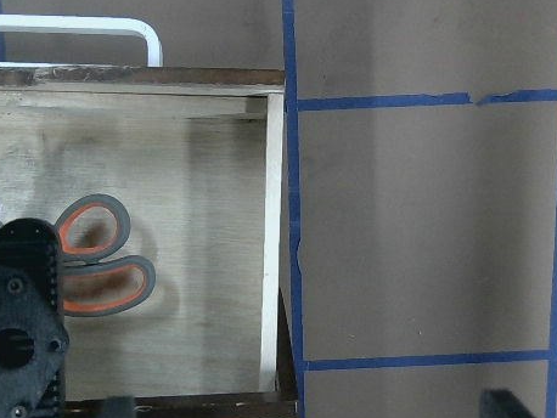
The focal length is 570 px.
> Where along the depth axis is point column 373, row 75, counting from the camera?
479mm.
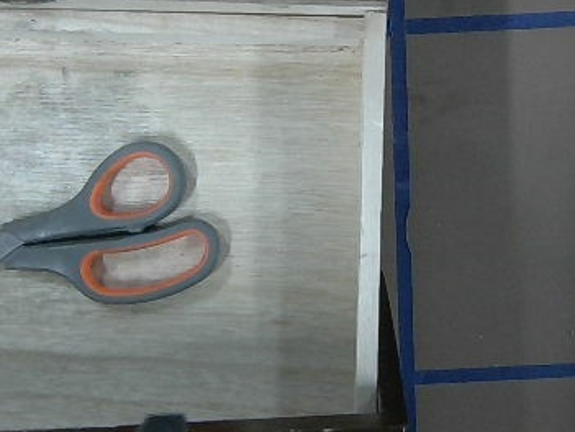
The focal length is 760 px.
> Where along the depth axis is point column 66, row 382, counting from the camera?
402mm.
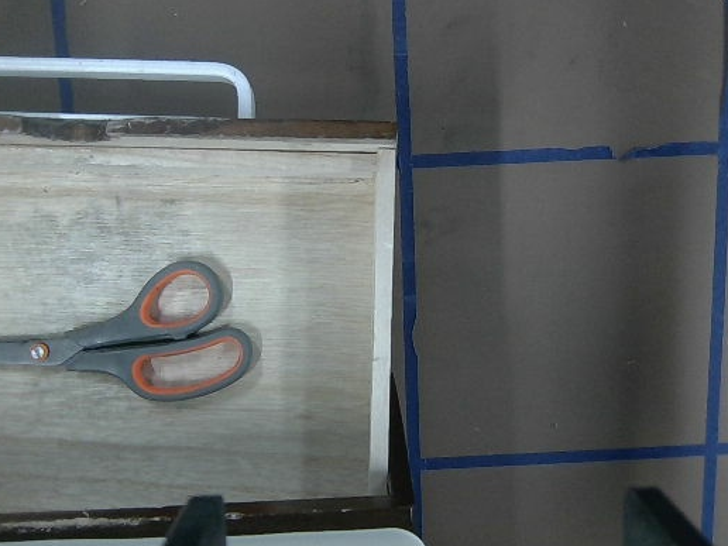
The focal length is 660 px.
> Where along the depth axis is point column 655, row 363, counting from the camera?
506mm.
